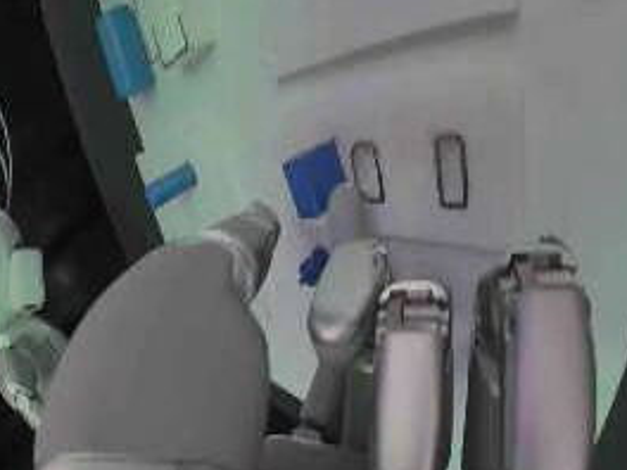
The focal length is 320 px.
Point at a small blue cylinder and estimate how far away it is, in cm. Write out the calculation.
Location: (122, 41)
Edges: (111, 8), (136, 90)
Apparent size = sqrt((136 - 111)^2 + (90 - 8)^2) = 86 px
True size ≈ 5.9 cm
Distance = focal length * true size / apparent size = 320 * 5.9 / 86 = 22.0 cm
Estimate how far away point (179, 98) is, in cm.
22.3
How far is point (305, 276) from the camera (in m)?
0.185
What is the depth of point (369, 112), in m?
0.124
